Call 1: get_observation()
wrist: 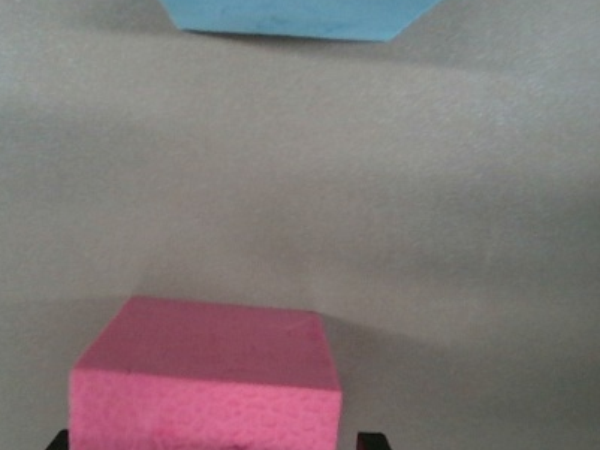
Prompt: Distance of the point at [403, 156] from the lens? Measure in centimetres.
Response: 17.8

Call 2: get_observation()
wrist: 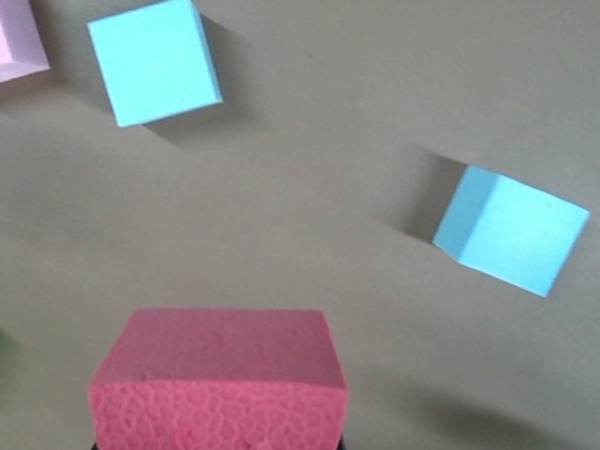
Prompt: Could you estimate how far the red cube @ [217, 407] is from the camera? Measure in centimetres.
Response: 12.6

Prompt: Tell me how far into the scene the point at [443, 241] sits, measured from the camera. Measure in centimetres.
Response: 40.3

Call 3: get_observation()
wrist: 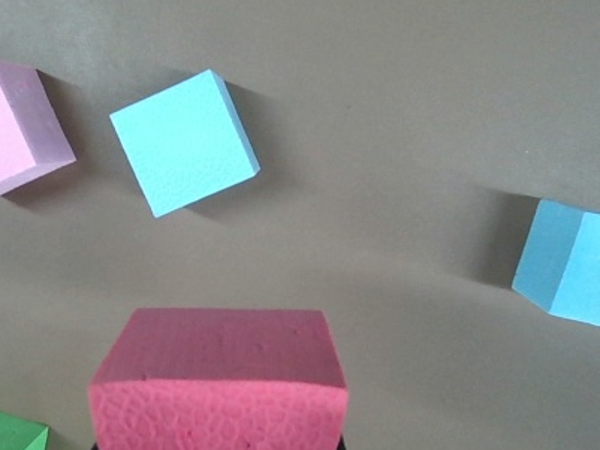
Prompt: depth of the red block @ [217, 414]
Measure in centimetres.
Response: 12.5

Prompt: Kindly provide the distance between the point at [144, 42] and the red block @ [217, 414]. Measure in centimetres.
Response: 29.0

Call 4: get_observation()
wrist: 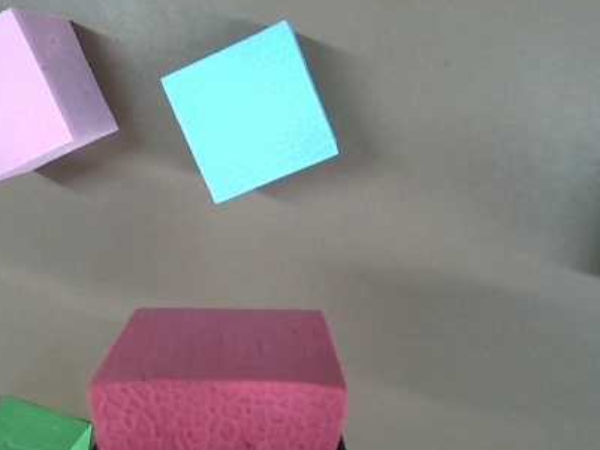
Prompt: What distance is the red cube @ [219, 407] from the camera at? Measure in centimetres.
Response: 12.5

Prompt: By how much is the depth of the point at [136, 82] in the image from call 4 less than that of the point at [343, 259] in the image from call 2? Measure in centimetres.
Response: 11.1

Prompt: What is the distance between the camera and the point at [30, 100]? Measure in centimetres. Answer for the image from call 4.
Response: 25.7

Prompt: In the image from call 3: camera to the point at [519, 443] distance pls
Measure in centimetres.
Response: 39.9

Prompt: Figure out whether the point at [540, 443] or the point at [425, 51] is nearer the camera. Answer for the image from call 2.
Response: point at [425, 51]

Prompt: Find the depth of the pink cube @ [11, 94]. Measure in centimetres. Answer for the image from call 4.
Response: 25.7

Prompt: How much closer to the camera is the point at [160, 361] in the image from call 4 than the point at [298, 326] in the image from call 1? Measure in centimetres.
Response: 3.5

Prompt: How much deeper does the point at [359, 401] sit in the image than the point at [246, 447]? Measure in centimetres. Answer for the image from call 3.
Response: 26.6

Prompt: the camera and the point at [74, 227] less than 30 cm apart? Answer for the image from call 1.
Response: Yep

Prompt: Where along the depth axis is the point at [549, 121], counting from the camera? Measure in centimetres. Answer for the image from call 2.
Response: 41.3

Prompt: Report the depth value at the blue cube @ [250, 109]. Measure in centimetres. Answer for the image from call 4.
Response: 25.2

